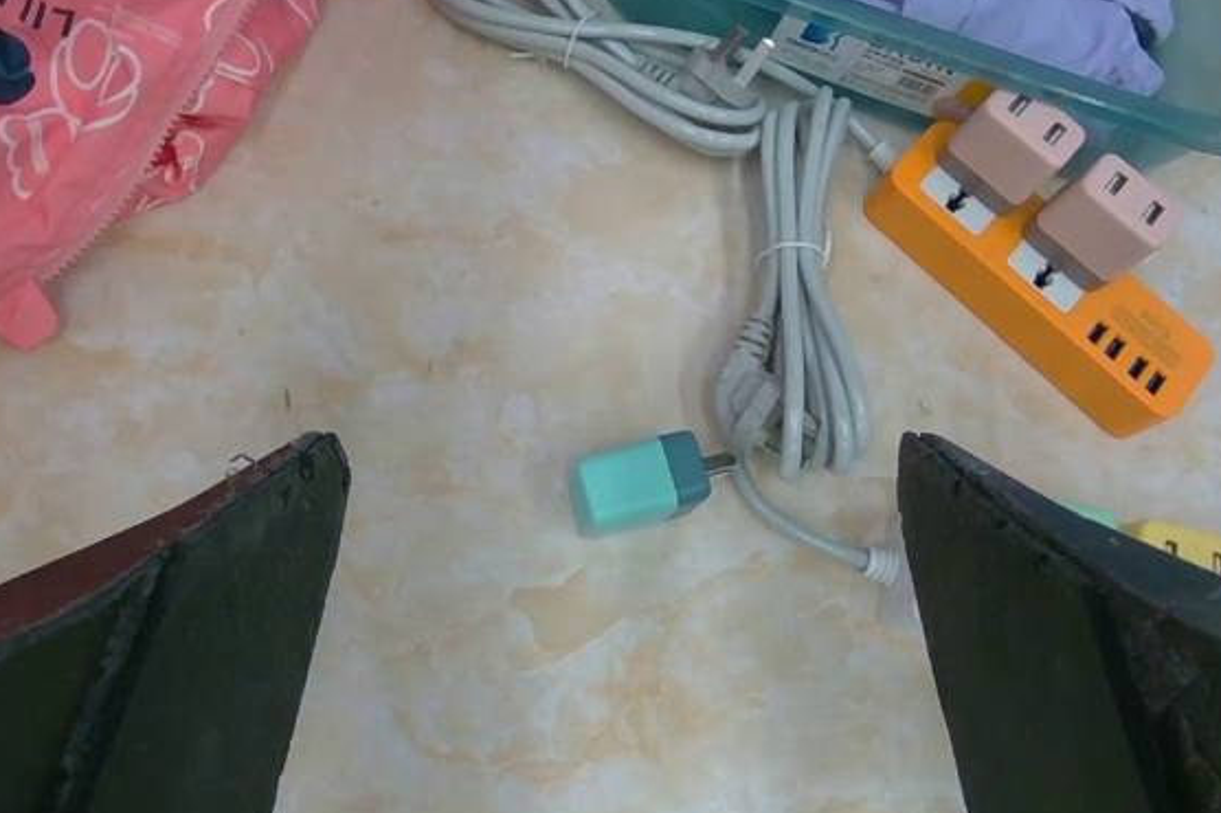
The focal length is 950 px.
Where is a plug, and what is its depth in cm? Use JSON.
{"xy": [640, 484], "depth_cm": 33.6}
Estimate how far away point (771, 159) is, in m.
0.40
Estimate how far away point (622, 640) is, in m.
0.35
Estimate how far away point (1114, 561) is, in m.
0.09
